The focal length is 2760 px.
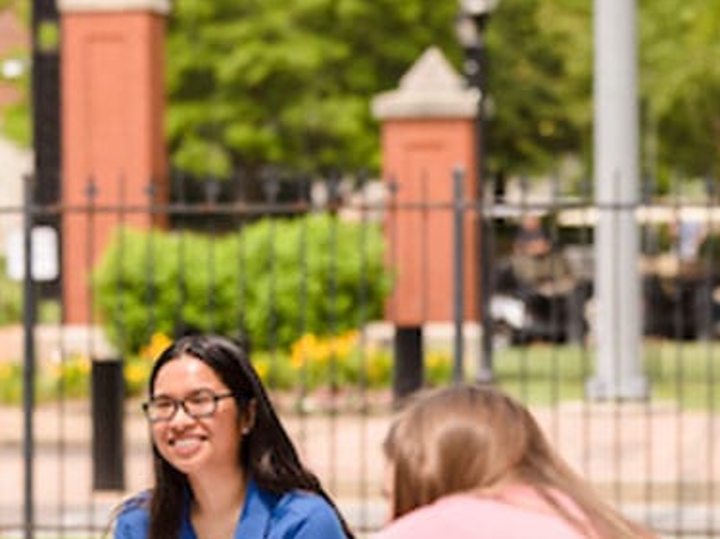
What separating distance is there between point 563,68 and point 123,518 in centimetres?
4802

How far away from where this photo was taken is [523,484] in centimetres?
447

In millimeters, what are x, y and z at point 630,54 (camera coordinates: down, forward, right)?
(-1748, 22660, 2199)

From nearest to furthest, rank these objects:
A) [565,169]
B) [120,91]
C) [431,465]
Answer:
[431,465] → [120,91] → [565,169]

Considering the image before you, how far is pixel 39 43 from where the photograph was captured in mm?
26748

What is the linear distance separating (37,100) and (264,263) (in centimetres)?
310

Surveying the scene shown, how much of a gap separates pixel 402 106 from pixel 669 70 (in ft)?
96.4

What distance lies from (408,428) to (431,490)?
110 millimetres

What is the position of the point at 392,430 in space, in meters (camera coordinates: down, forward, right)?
(0.27, 4.56, 0.05)

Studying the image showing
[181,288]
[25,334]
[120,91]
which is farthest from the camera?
[120,91]

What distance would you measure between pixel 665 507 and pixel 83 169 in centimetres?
1125

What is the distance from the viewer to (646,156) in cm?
6044

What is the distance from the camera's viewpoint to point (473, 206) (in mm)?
14611

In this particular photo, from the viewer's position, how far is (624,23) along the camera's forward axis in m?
22.7

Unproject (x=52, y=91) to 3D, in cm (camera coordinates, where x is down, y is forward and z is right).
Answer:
(-173, 2661, -297)

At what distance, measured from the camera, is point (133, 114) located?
2677 cm

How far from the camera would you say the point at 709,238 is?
61.2 feet

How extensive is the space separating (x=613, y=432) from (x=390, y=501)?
15.9 meters

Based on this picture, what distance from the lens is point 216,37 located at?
39274mm

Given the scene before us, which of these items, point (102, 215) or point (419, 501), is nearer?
point (419, 501)

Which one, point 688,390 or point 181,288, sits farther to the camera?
point 688,390

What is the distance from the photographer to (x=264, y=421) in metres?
6.56

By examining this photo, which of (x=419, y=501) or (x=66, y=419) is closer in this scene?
(x=419, y=501)
